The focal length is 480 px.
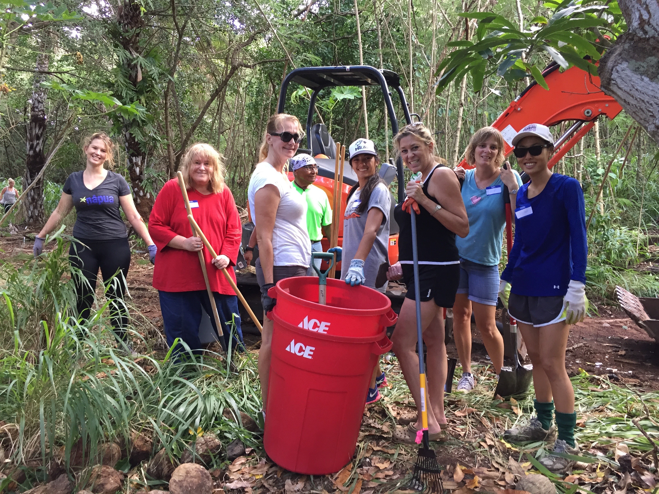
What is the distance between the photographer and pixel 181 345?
338 cm

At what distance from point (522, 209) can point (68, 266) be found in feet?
9.22

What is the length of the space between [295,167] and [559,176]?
191 centimetres

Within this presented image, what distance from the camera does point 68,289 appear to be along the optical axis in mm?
3018

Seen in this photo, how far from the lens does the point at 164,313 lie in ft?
11.0

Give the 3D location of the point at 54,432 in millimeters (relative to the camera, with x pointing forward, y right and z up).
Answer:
(2262, -1291, -869)

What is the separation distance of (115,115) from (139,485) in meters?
6.06

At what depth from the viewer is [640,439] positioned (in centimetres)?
267

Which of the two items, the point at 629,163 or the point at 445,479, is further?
the point at 629,163

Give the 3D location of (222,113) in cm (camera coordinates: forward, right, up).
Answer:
(1177, -261, 325)

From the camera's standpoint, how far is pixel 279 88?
9.12 metres

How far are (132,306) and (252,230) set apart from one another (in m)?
1.49

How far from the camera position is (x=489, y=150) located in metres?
3.27

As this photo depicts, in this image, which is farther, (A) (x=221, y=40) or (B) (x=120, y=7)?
(A) (x=221, y=40)

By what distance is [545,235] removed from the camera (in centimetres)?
249

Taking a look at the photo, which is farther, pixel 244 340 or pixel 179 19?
pixel 179 19

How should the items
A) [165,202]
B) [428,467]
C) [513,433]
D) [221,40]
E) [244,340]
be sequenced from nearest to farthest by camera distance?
[428,467] < [513,433] < [165,202] < [244,340] < [221,40]

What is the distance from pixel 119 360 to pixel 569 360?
3.72m

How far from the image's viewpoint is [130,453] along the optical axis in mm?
2465

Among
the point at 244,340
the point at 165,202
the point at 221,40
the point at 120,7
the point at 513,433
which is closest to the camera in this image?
the point at 513,433

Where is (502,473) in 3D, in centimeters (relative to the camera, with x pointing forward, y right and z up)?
(247, 88, -116)

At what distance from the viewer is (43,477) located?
2.30 m

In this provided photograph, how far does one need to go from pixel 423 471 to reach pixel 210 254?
76.8 inches
